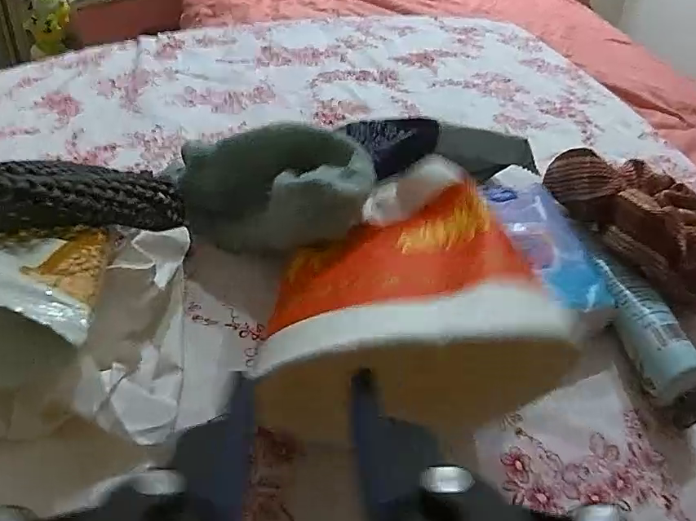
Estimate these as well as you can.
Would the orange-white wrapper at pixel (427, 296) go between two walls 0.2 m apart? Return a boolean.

True

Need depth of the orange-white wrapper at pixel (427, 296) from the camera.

That's 4.5 in.

